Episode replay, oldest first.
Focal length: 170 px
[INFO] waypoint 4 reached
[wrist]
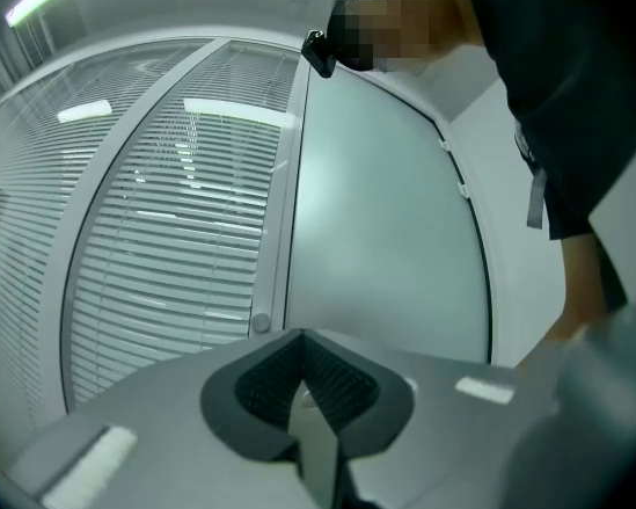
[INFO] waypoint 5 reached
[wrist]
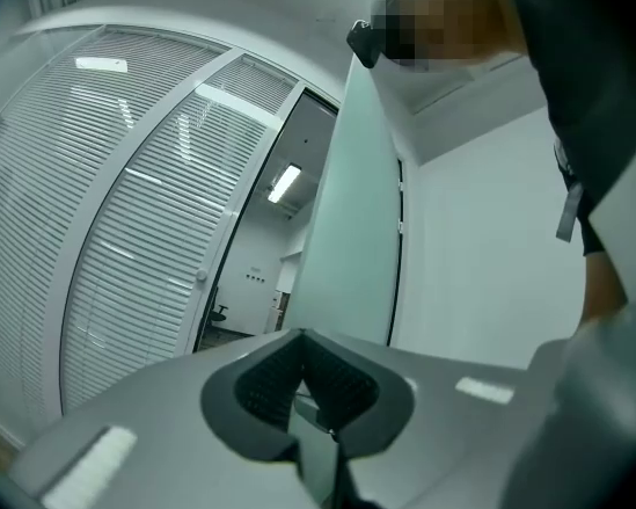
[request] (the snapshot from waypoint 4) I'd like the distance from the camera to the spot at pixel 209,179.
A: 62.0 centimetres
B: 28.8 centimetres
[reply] B
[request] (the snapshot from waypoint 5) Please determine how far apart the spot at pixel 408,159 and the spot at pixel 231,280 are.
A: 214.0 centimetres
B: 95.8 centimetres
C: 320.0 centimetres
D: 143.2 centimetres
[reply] C
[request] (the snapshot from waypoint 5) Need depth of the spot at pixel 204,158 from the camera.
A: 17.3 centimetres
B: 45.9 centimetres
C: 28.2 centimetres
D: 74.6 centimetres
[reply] B
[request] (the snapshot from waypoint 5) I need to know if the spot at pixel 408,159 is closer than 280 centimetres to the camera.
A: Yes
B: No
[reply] A
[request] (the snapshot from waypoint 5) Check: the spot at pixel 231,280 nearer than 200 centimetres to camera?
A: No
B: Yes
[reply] A
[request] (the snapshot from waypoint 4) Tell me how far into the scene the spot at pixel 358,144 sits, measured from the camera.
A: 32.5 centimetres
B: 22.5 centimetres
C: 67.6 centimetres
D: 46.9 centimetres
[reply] D
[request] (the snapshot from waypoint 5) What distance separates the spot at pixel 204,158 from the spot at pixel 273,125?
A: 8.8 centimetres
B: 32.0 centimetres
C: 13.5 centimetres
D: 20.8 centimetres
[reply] B
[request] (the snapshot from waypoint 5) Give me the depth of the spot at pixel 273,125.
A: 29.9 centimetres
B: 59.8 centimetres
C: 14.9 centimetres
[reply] B
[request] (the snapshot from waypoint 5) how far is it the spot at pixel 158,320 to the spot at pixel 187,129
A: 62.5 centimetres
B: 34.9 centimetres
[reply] A
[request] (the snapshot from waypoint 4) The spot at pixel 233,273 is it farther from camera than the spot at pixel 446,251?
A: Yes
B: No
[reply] B
